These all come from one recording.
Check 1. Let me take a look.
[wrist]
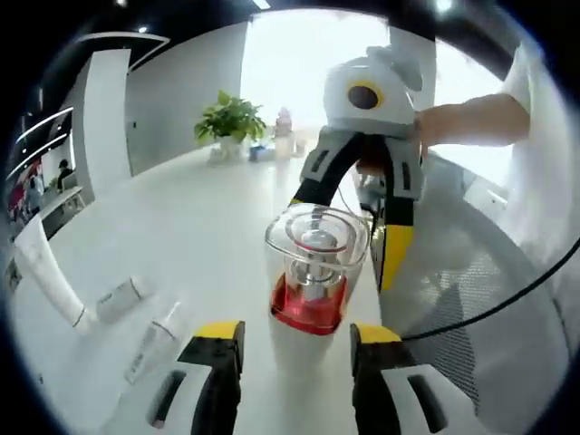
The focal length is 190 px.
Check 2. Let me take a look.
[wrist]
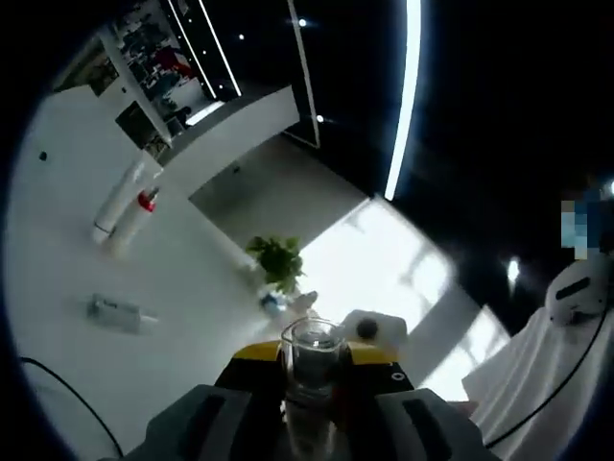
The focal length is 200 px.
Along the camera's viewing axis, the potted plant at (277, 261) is one hundred sixteen centimetres out.
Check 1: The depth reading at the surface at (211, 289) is twenty-five centimetres.
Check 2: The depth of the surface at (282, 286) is one hundred twenty-two centimetres.
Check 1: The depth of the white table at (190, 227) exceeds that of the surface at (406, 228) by twenty-five centimetres.
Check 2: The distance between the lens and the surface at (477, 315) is one hundred ninety-five centimetres.
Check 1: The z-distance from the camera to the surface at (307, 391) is fourteen centimetres.
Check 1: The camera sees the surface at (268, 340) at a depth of nineteen centimetres.
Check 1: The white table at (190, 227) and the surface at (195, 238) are five centimetres apart.
